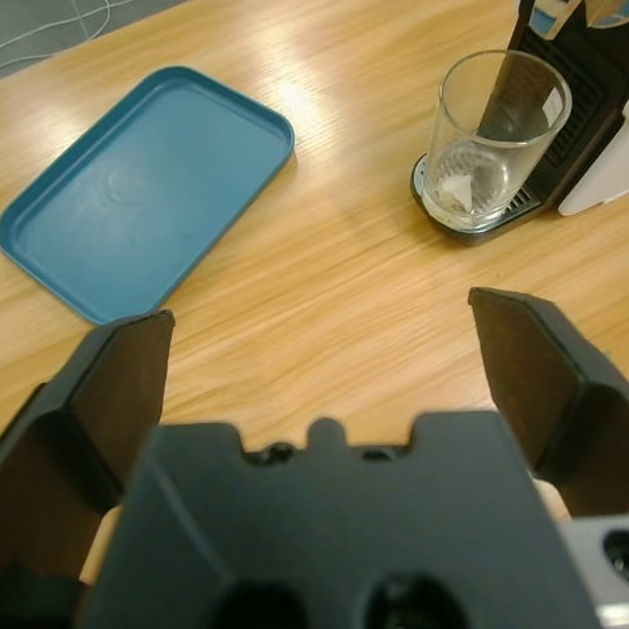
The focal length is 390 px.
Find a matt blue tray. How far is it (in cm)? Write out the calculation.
Location: (150, 191)
Endpoints: (51, 292), (232, 89)
Size in the image = √((232 - 51)² + (292 - 89)²) = 272 px
Actual size ≈ 24.0 cm
Depth = focal length × actual size / size in the image = 390 × 24.0 / 272 = 34.4 cm
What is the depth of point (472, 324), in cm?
29.0
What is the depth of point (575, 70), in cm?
21.5
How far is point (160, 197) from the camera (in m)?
0.34
